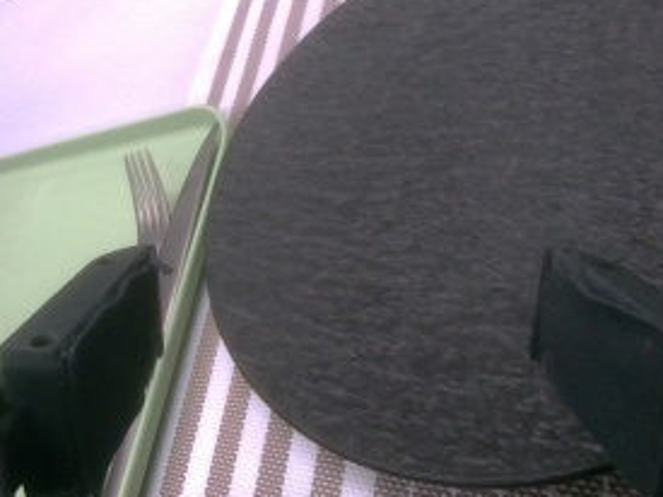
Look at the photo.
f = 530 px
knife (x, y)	(191,208)
